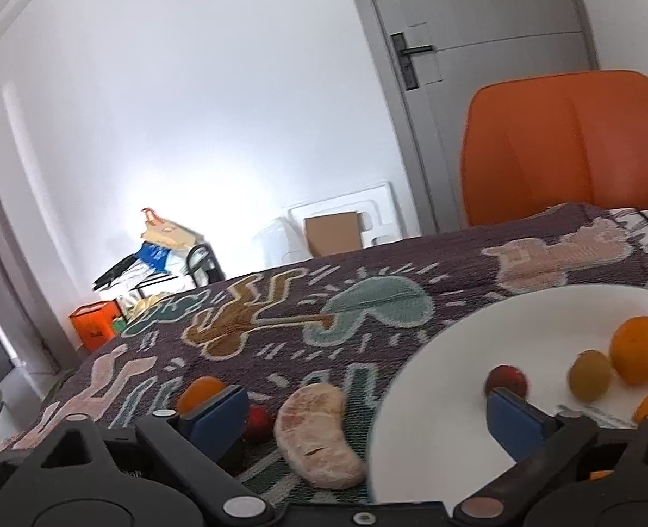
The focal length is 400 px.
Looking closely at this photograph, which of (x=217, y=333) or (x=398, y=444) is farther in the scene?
(x=217, y=333)

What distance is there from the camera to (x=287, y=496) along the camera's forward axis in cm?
19.8

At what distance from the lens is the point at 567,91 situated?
582 millimetres

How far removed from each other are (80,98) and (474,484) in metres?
2.394

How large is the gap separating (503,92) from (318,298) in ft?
1.645

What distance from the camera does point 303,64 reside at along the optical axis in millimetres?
1518

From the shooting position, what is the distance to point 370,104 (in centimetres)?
152.3

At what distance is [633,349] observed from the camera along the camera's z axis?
0.160 meters

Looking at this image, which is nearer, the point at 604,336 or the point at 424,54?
the point at 604,336

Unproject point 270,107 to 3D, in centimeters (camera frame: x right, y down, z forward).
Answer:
(-23.4, -66.0, 162.7)

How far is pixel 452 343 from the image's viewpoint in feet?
0.720

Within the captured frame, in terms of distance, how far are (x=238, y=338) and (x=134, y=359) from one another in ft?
0.505

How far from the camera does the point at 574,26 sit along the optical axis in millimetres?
1161

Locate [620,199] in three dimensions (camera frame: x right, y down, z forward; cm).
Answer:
(50.3, -12.1, 55.6)

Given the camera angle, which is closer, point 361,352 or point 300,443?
point 300,443

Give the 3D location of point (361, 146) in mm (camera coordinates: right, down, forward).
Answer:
(145, -480, 1603)

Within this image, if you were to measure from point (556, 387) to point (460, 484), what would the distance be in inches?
3.27

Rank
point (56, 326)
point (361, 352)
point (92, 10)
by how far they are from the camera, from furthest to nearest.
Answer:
point (56, 326), point (92, 10), point (361, 352)

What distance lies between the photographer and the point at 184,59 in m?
1.611

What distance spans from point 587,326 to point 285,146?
1.609m

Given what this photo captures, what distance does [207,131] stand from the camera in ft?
5.693

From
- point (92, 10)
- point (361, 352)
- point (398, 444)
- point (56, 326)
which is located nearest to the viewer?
point (398, 444)

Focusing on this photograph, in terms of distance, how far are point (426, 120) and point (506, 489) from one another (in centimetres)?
160.1
